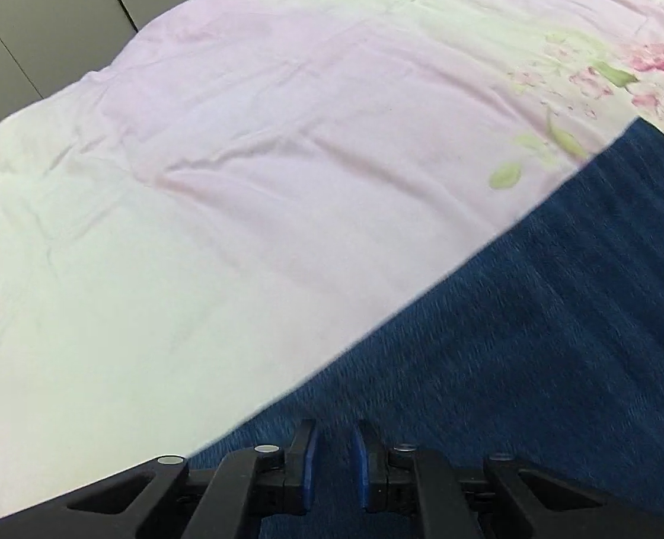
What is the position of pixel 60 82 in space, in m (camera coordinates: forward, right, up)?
(1.320, -1.008, 0.739)

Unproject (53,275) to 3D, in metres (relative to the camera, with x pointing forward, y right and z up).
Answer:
(0.272, -0.200, 0.002)

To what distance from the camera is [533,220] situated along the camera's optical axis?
184 millimetres

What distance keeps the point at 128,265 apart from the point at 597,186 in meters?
0.271

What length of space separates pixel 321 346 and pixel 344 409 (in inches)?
2.02

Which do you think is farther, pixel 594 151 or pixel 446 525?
pixel 594 151

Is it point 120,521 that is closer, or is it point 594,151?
point 120,521

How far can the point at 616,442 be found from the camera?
13.3cm

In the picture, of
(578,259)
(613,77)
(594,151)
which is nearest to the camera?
(578,259)

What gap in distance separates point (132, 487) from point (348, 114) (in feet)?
0.886

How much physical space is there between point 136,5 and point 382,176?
1.643 metres

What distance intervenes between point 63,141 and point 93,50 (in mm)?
1341

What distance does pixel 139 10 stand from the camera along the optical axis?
1.360 m

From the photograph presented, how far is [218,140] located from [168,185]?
49 millimetres

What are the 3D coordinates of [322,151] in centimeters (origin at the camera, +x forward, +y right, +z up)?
(27.7, -0.6, 7.6)

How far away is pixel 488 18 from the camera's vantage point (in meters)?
0.344

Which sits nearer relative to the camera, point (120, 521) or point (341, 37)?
point (120, 521)

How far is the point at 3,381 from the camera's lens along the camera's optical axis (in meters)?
0.224

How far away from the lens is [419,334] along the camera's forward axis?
160mm

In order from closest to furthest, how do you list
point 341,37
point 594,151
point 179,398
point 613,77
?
point 179,398 → point 594,151 → point 613,77 → point 341,37

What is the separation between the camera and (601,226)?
177 millimetres

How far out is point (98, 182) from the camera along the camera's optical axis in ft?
1.053

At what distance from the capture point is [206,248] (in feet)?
0.825
